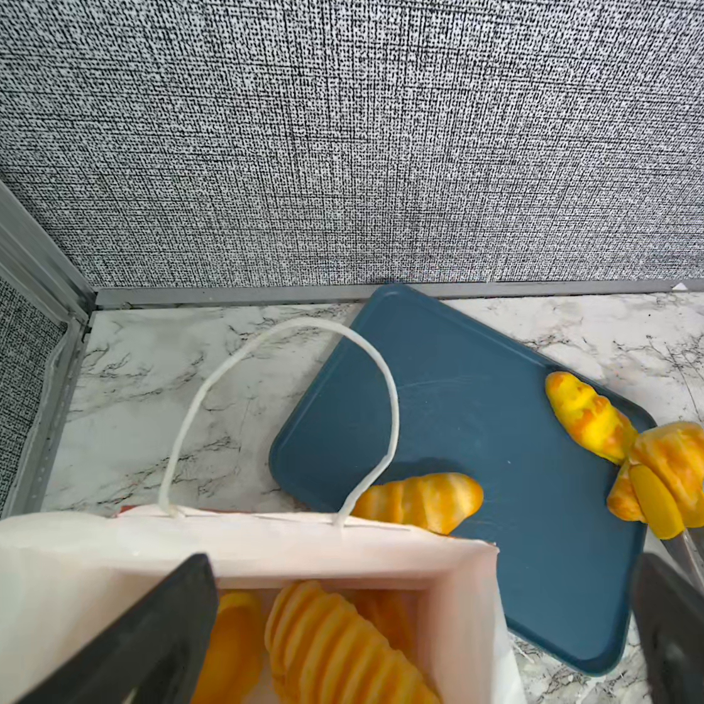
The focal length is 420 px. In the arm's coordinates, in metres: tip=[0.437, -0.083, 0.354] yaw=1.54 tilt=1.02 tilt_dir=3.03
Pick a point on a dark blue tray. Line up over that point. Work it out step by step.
Dark blue tray: at (479, 422)
Where the gripper would land: (361, 597)
Gap right in the image ≈ 0.120 m
Gap up in the image ≈ 0.156 m
Image right, in the arm's axes = (cos(yaw), sin(yaw)) = (cos(1.54), sin(1.54)) = (0.031, 1.000)
Image up, in the arm's axes = (-sin(yaw), cos(yaw)) = (-1.000, 0.031)
Move = gap right × image right + gap up × image up = 0.120 × (0.031, 1.000) + 0.156 × (-1.000, 0.031) = (-0.152, 0.125) m
New position = tip + move = (0.437, -0.083) + (-0.152, 0.125) = (0.285, 0.042) m
Distance to move = √((-0.152)² + 0.125²) = 0.197 m
Lined up before the move (within 0.02 m)? 0.197 ≥ 0.02, so no
